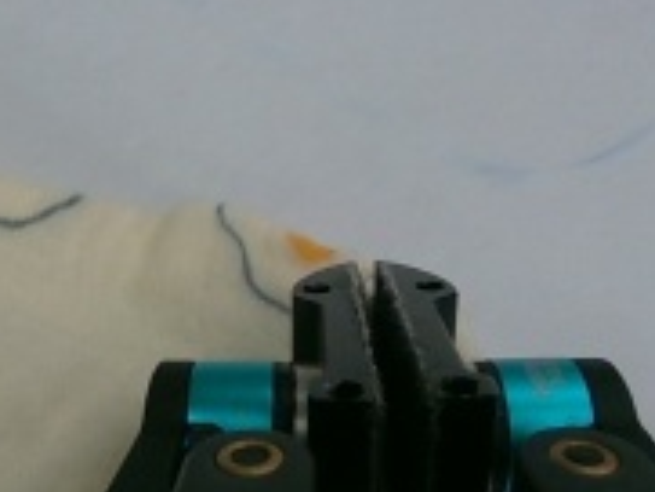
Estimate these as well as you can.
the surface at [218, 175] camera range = 132 mm
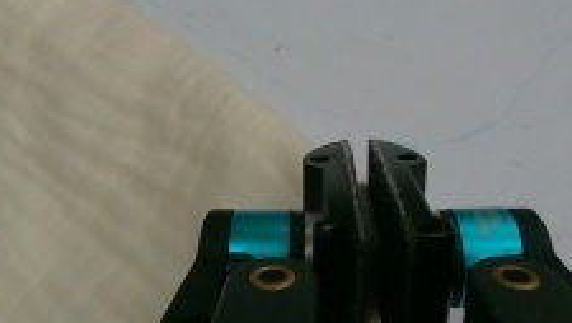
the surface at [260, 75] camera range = 187 mm
